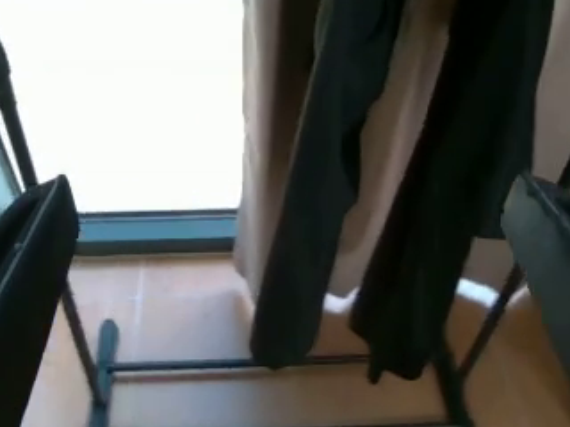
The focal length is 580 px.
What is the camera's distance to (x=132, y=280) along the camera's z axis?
4.857 feet

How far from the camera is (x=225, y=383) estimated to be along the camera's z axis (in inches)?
50.59

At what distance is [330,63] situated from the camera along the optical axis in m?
0.551

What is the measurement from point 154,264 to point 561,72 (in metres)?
1.040

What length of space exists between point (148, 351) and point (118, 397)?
130 mm

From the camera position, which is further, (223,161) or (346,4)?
(223,161)

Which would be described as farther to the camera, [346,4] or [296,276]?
[296,276]

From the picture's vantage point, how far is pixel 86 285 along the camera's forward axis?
57.60 inches

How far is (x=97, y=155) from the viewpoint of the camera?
144.5 centimetres

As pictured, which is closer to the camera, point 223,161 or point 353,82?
point 353,82

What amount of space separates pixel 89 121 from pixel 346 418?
900 mm

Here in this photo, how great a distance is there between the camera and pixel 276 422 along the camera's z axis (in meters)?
1.228

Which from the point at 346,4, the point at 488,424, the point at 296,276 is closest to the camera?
the point at 346,4

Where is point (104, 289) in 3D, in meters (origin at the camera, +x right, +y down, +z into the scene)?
(-0.466, 0.193, 1.457)

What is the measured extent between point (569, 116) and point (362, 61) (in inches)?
24.34

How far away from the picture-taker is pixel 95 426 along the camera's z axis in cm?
118.3

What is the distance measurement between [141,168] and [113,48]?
1.142ft

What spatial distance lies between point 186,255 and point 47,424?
542 millimetres

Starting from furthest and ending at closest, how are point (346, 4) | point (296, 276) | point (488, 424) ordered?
point (488, 424) > point (296, 276) > point (346, 4)

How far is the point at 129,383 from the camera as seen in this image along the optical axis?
1.273 meters

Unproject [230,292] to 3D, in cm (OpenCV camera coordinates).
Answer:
(-14.2, 20.0, 146.4)

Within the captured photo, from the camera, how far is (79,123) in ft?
4.500

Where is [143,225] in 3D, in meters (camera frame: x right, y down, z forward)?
(-0.387, 0.031, 1.549)
